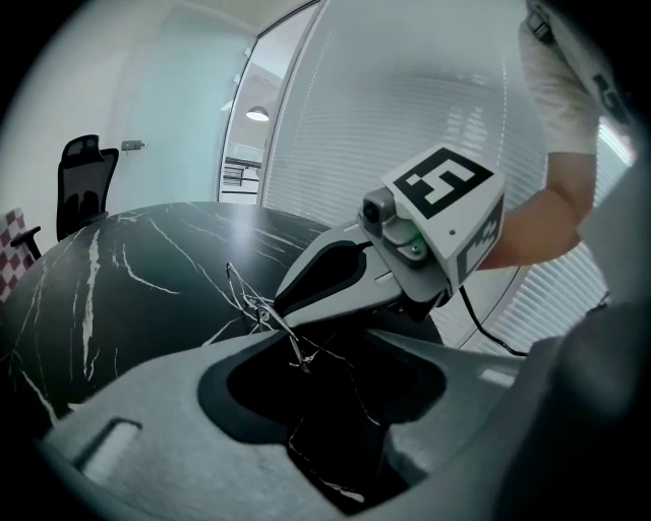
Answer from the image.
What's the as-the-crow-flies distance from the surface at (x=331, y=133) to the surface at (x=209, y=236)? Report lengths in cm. About 56.2 centimeters.
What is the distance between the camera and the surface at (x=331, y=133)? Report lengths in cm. About 50.3 centimeters.
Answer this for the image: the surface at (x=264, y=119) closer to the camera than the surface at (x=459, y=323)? No.
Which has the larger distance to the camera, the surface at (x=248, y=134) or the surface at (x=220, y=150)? The surface at (x=248, y=134).
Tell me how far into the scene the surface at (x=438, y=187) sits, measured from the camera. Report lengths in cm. About 8.0 centimeters.
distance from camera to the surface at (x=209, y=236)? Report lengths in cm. About 26.6 centimeters.
